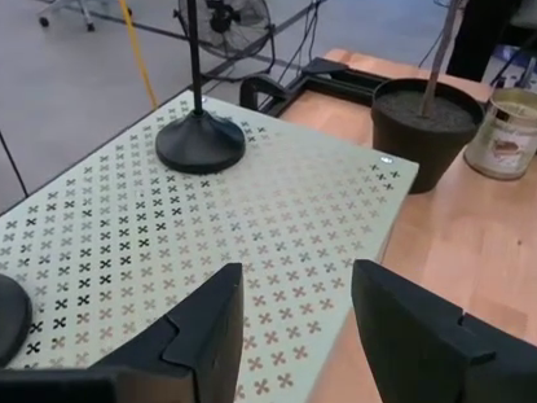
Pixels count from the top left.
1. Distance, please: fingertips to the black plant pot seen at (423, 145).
14.7 inches
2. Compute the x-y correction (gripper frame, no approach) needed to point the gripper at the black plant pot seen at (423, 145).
right: 6.5 inches / down: 1.5 inches
